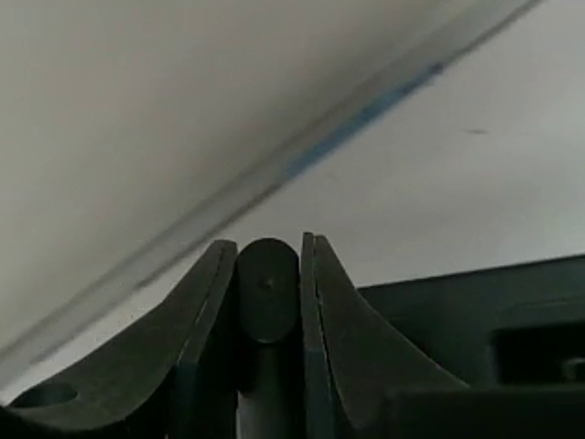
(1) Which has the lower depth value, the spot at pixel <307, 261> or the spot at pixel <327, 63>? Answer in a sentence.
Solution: In the depth comparison of the spot at pixel <307, 261> and the spot at pixel <327, 63>, the closer one is the spot at pixel <307, 261>.
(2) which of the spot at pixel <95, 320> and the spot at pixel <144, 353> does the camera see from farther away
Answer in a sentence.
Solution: Between the spot at pixel <95, 320> and the spot at pixel <144, 353>, the greater distance from the camera belongs to the spot at pixel <95, 320>.
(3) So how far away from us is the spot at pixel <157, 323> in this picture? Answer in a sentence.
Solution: In this image, the depth of the spot at pixel <157, 323> is roughly 10.0 cm.
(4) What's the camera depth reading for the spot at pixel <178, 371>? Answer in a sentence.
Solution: From where the picture was taken, the spot at pixel <178, 371> is about 8.4 cm away.
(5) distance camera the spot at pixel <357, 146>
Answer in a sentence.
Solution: The spot at pixel <357, 146> appears at a camera distance of 36.2 cm.
